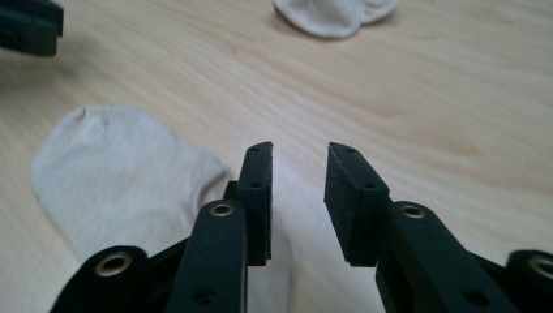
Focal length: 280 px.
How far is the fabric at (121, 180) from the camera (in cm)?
15.4
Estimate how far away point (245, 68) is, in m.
0.219
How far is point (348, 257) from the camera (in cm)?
7.9
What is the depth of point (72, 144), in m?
0.181
